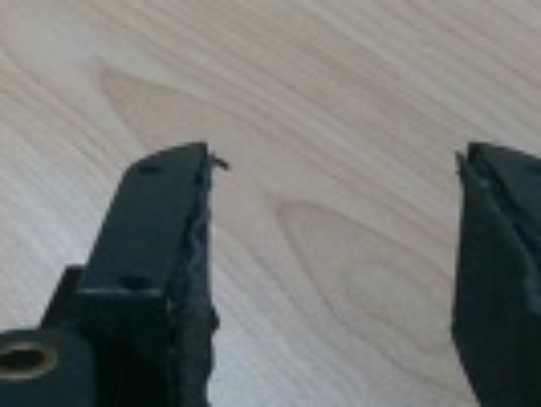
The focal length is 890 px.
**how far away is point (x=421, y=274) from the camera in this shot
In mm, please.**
172 mm

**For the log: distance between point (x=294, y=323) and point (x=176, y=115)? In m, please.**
0.058 m

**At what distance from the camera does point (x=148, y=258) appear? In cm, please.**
7.9 cm

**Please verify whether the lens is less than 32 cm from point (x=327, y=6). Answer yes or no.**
yes

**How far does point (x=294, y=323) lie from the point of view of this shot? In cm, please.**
16.6 cm

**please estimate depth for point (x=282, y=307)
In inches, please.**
6.6 in

